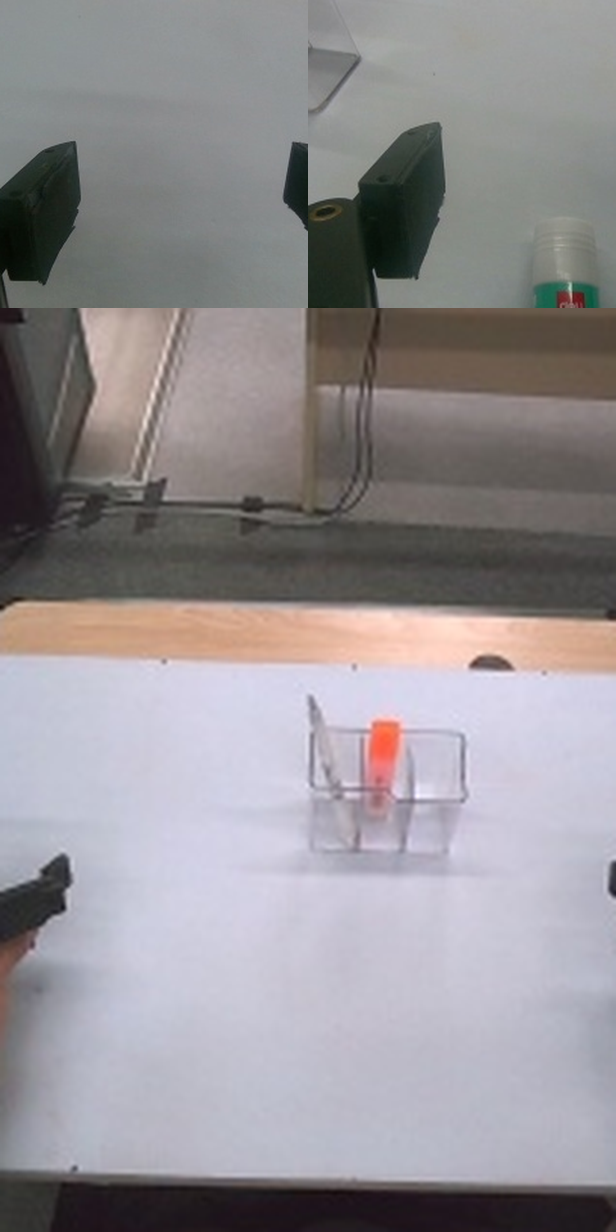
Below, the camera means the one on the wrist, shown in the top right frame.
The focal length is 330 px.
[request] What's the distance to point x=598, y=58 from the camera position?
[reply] 22 cm
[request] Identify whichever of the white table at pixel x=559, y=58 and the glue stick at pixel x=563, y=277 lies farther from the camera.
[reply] the white table
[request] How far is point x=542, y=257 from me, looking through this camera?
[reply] 13 cm
